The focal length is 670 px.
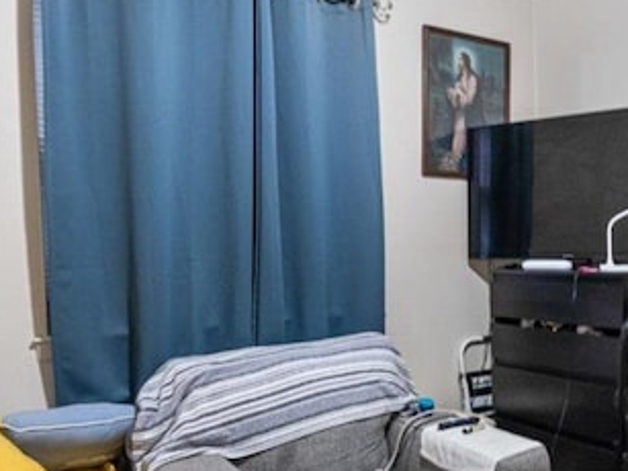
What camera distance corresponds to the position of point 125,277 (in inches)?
93.2

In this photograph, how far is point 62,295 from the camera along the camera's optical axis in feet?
7.47

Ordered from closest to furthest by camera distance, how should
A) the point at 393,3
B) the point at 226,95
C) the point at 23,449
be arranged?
the point at 23,449
the point at 226,95
the point at 393,3

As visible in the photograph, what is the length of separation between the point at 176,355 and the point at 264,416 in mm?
405

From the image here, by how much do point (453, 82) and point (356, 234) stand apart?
0.93 metres

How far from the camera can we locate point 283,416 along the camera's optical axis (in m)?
2.22

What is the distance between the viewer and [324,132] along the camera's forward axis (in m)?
2.67

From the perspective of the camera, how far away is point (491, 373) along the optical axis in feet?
9.23

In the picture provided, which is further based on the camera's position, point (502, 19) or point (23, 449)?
point (502, 19)

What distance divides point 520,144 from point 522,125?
0.26ft

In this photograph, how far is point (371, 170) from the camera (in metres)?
2.73

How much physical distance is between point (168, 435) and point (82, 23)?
1320 millimetres

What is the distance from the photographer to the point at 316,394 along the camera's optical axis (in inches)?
90.3

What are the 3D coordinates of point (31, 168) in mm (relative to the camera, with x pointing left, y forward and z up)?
(878, 2387, 209)

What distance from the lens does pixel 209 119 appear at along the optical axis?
2489mm

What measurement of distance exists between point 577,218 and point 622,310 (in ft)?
1.88

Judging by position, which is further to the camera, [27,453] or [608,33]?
[608,33]

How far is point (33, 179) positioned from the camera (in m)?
2.39

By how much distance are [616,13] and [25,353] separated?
269 cm

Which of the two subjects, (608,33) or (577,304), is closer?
(577,304)

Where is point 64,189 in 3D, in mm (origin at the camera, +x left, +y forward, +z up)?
(753, 2294, 139)

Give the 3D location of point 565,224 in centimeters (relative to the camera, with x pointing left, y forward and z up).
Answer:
(-105, 265, 5)

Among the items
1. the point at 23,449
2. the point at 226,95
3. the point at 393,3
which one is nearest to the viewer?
the point at 23,449
